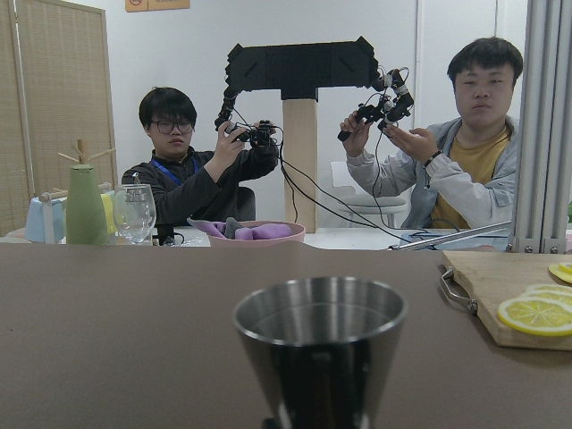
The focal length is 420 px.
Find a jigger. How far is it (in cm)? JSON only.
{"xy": [326, 377], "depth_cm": 13.1}
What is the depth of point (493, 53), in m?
1.111
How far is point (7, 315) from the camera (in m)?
0.407
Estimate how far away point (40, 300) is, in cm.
44.6
